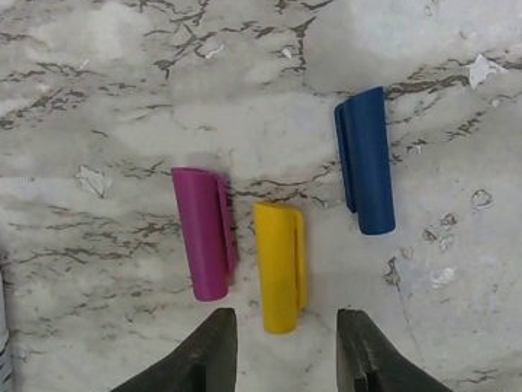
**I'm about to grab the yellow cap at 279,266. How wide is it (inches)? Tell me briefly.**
In reality, the yellow cap at 279,266 is 0.6 inches wide.

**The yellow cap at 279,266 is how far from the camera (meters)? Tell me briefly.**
From the viewpoint of this photo, the yellow cap at 279,266 is 0.175 meters away.

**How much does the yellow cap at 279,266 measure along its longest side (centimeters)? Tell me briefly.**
The maximum extent of the yellow cap at 279,266 is roughly 4.1 centimeters.

